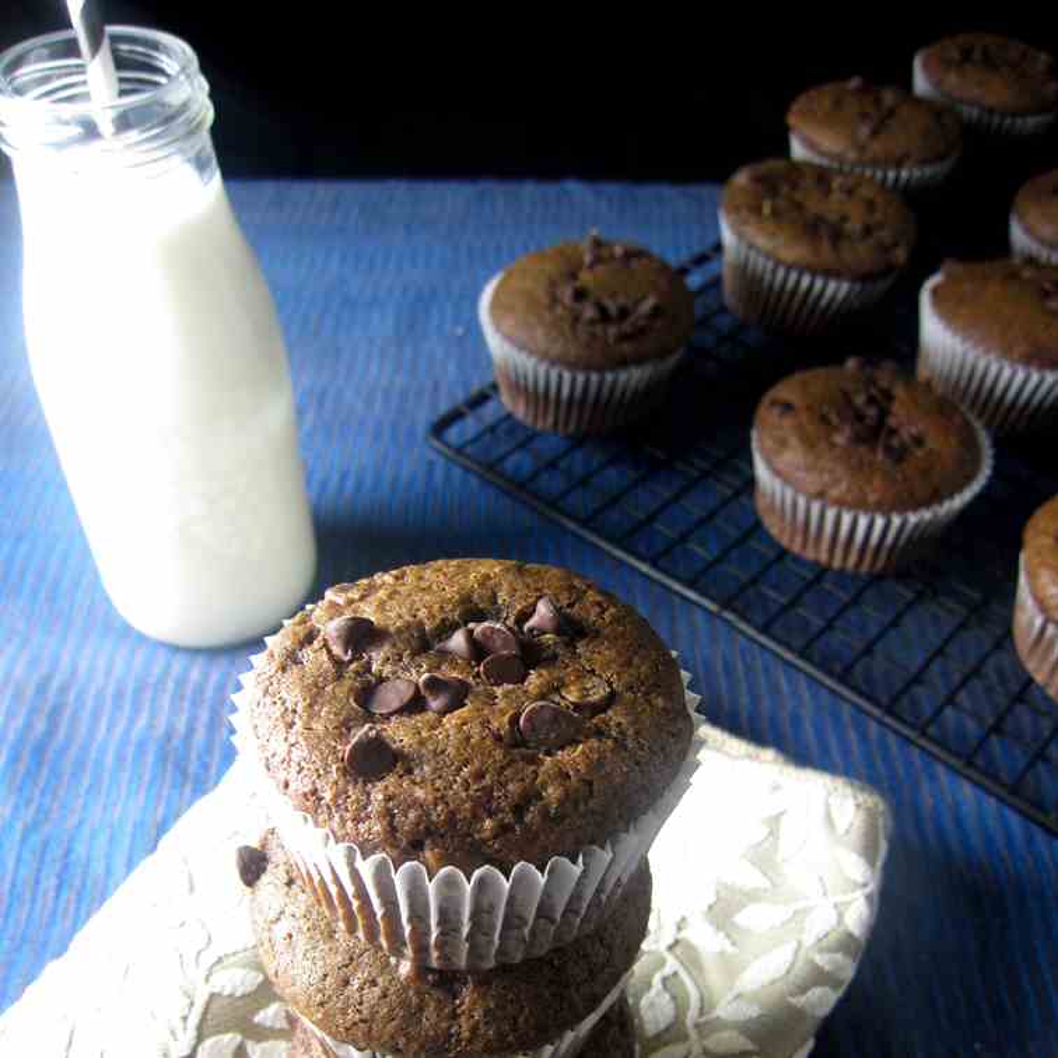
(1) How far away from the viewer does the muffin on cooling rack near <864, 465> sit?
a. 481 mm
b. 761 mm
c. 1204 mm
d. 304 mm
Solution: a
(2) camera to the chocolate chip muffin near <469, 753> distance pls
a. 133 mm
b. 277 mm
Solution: b
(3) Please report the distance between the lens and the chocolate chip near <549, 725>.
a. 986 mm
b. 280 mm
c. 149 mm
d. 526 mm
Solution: b
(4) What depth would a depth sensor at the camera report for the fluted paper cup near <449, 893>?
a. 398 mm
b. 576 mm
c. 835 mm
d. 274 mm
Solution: d
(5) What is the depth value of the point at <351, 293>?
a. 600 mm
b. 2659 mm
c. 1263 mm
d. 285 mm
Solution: a
